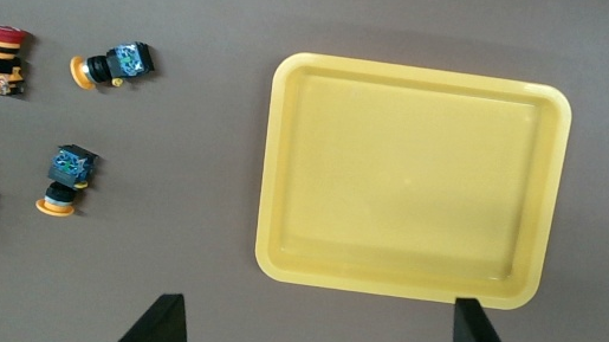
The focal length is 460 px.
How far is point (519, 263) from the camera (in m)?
0.546
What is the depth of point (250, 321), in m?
0.571
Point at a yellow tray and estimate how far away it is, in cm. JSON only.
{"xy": [410, 174], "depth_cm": 54.3}
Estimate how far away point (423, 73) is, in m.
0.504
